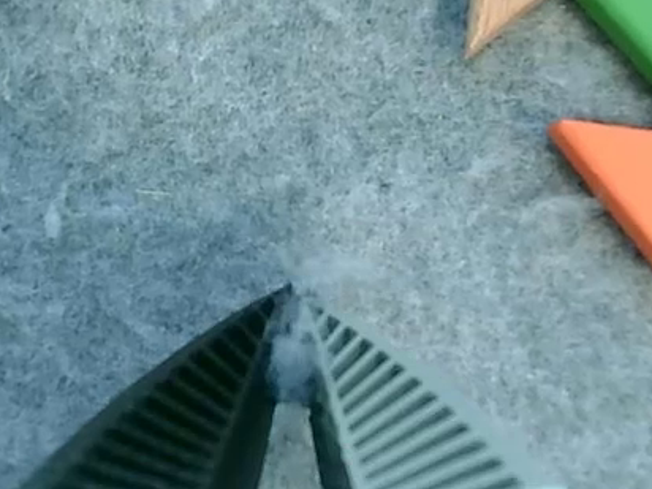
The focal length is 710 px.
Work out how far pixel x=268, y=247 is from pixel x=448, y=116. Measure in millimetres.
Approx. 42 mm

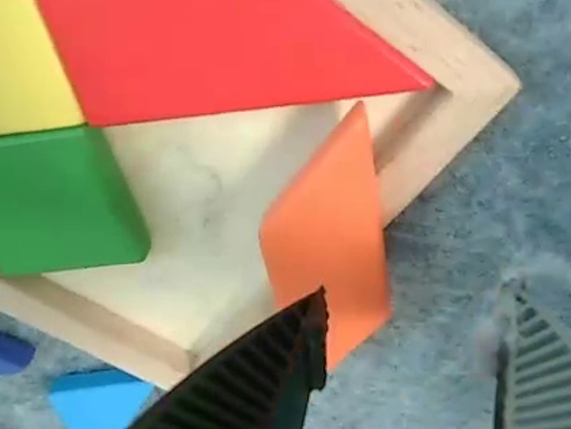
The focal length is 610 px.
Work out how far pixel x=350, y=164 is from the square wooden tray at x=456, y=57. Measure in millimetres.
Approx. 28 mm

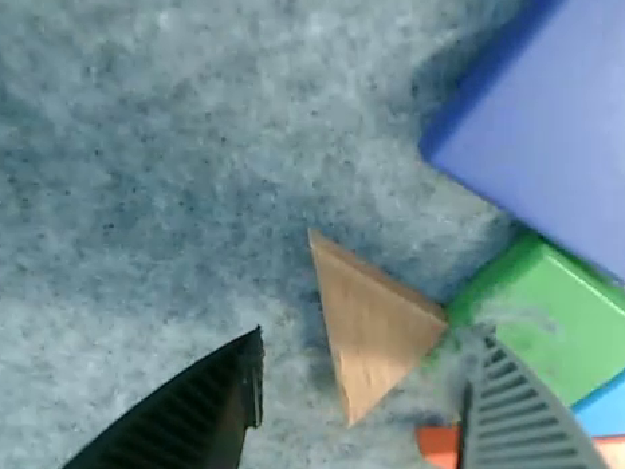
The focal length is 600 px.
Work out how far the small tan triangle at x=374, y=327 is from the green square at x=555, y=320. Measure in millimetres.
Approx. 34 mm

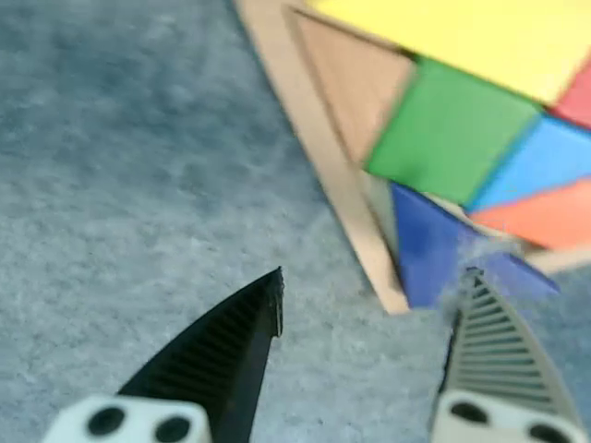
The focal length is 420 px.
Work out how far the green square at x=452, y=129 is from pixel x=519, y=320. Measure in millimetres.
Approx. 52 mm

